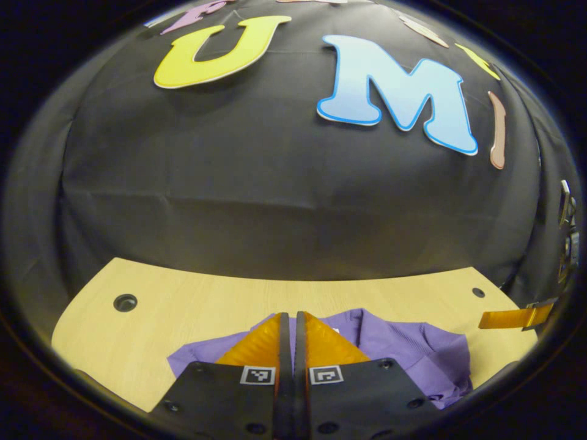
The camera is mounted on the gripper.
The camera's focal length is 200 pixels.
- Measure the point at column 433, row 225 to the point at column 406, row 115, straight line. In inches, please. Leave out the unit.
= 11.4
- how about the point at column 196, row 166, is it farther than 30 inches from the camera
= no
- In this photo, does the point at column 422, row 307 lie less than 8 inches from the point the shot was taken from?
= no
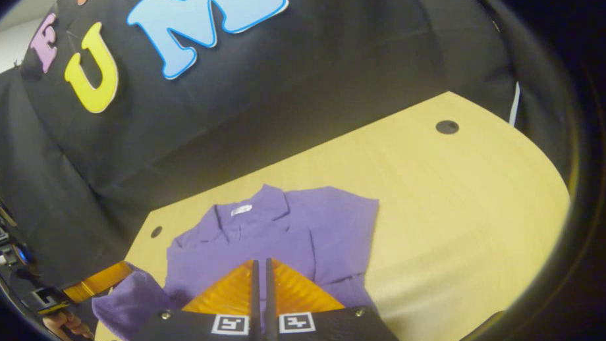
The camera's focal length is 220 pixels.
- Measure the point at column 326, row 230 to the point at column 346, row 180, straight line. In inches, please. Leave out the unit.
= 5.4
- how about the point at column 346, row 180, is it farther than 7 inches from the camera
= yes
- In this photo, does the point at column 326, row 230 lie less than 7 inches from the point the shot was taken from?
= no
